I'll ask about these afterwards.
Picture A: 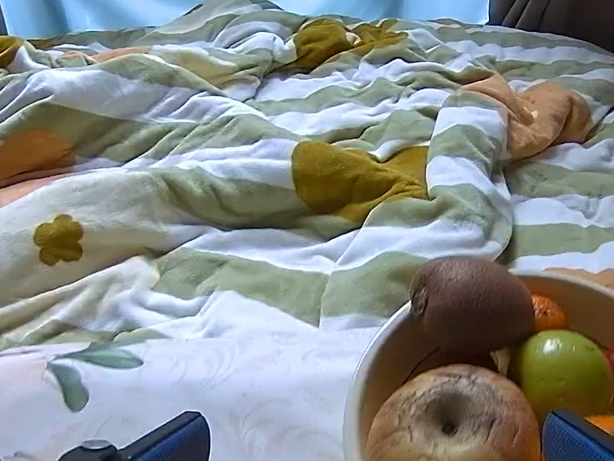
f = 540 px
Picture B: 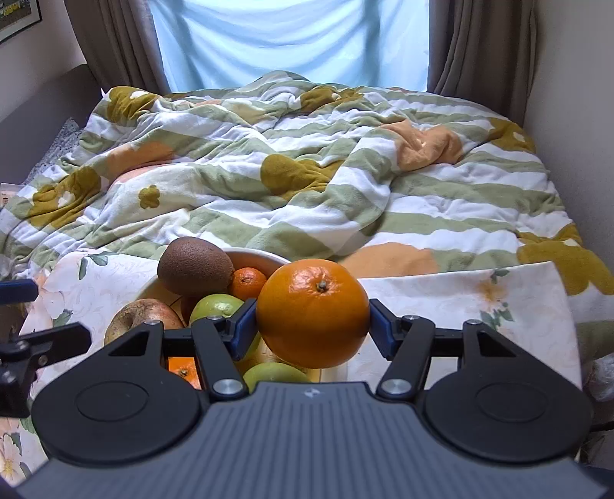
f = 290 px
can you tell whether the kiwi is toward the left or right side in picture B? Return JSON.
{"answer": "left"}
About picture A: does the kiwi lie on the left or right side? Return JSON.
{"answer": "right"}
